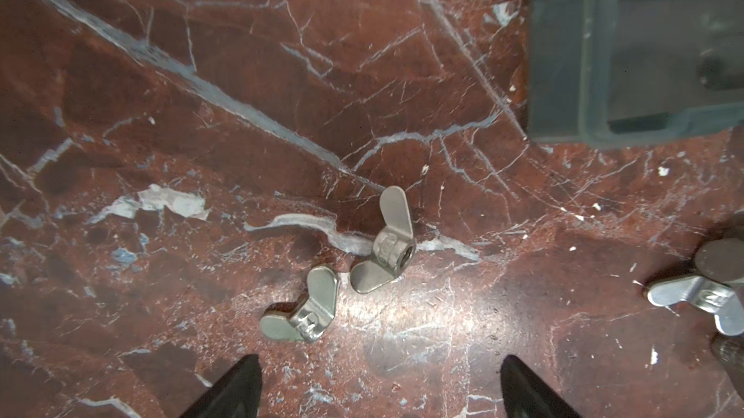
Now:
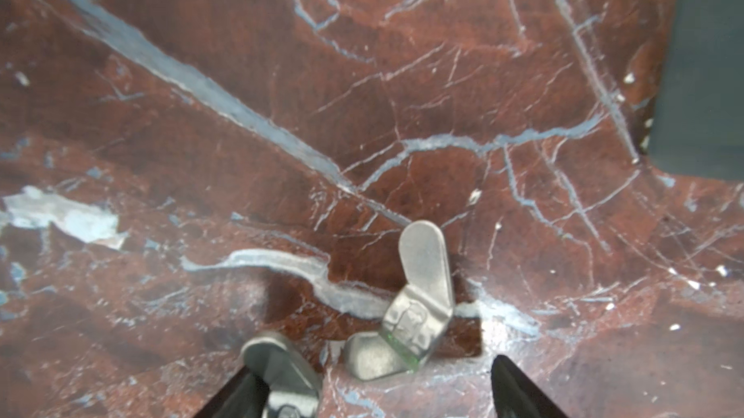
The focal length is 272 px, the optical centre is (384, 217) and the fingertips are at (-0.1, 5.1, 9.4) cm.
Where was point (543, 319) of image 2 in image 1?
[480, 249]
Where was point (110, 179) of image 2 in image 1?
[200, 176]
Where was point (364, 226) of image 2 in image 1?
[357, 193]
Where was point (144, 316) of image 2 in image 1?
[220, 264]
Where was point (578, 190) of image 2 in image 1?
[491, 160]
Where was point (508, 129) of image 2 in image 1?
[441, 125]
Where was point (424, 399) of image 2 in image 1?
[407, 311]
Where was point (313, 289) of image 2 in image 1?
[327, 238]
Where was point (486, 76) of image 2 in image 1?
[423, 95]
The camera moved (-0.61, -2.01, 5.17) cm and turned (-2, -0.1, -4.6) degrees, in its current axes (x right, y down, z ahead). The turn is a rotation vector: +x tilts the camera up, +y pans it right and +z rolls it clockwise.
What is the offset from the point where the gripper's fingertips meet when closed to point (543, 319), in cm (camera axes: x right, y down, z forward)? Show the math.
In image 1: (480, 249)
Lens distortion: small
With the camera's turn undone = (480, 249) rotated by (2, 0.1, 4.6) degrees = (478, 247)
Shift in y = 247 - 319 = -72 px
Pixels from centre = 247 - 217 = 30 px
Depth = (focal length × move down - pixels from centre × move ahead) / shift = (272 × (-2.01) - 30 × 5.17) / (-72) = (-546.72 - 155.1) / (-72) = -701.82 / (-72) = 9.7 cm
Right of the camera ≈ 5.7 cm
Down from the camera ≈ 3.4 cm
From the fingertips = (right, down, depth) - fingertips = (5.7, 3.4, 9.7) - (-0.1, 5.1, 9.4) = (5.8, -1.7, 0.3) cm
Would closing now pinch that exact spot? no
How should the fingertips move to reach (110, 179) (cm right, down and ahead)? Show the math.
In image 1: (200, 176)
Lens distortion: small
With the camera's turn undone = (200, 176) rotated by (2, 0.1, 4.6) degrees = (204, 152)
Shift in x = 204 - 110 = 94 px
Pixels from centre = 204 - 384 = -180 px
Depth = (focal length × move right - pixels from centre × move ahead) / shift = (272 × (-0.61) - (-180) × 5.17) / 94 = (-165.92 - (-930.6)) / 94 = 764.68 / 94 = 8.1 cm
Right of the camera = (x - centre x) × depth / focal length = (110 - 384) × 8.1 / 272 = -8.2 cm
Down from the camera = (y - centre y) × depth / focal length = (179 - 217) × 8.1 / 272 = -1.1 cm
From the fingertips = (right, down, depth) - fingertips = (-8.2, -1.1, 8.1) - (-0.1, 5.1, 9.4) = (-8.1, -6.2, -1.3) cm
Would closing now pinch that exact spot? no
